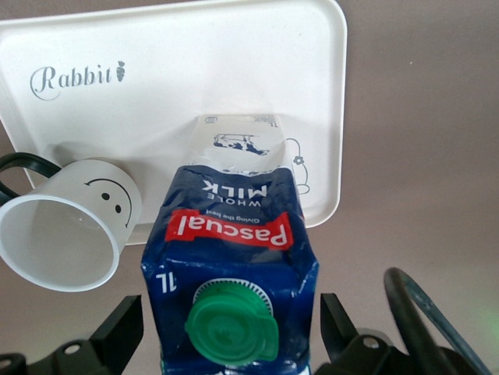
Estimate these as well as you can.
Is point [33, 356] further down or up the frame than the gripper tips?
Point [33, 356] is further down in the frame.

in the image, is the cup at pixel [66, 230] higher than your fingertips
Yep.

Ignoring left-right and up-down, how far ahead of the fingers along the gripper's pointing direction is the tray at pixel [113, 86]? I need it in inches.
Estimated 4.7 in.

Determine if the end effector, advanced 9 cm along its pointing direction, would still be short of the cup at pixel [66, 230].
yep

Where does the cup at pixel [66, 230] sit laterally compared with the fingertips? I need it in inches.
Looks like 6.6 in to the left.

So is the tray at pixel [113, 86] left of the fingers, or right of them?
Left, I think.

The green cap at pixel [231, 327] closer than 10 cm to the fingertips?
yep

